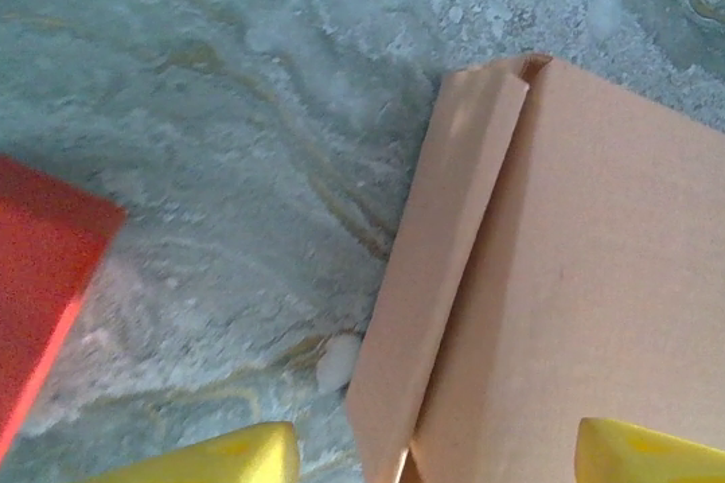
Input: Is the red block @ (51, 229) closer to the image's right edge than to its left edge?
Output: No.
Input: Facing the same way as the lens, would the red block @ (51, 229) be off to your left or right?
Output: Left.
